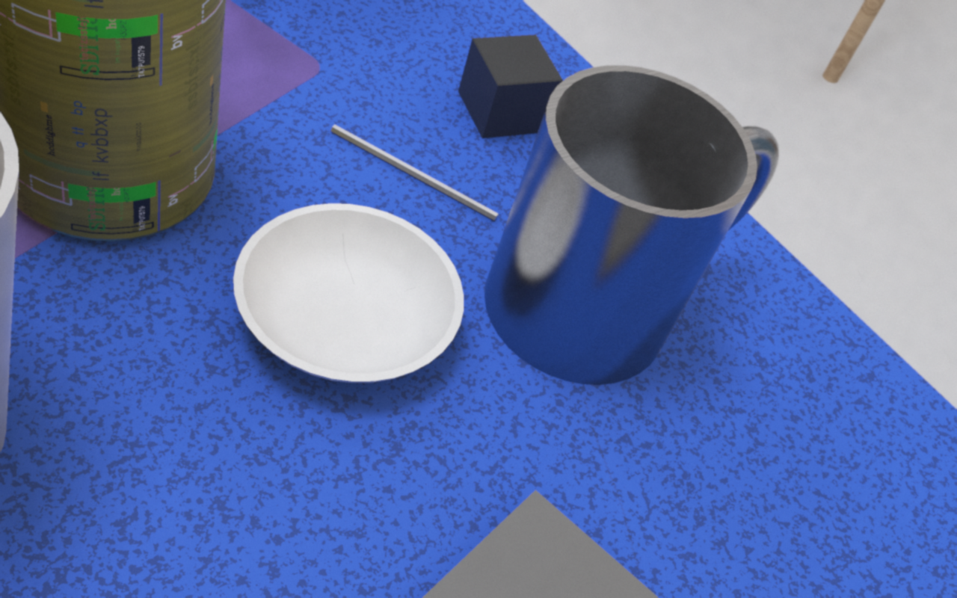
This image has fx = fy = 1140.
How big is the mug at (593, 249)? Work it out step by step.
Real span: about 10.9 cm
Opposite edges: (526, 362), (692, 85)
Span in pixels = sqrt((692 - 526)^2 + (362 - 85)^2) = 323 px
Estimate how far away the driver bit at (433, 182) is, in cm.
45.2
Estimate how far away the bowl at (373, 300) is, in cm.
37.5
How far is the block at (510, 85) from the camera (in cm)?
46.5
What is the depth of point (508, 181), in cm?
45.6
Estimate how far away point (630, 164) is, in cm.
40.6
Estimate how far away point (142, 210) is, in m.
0.38
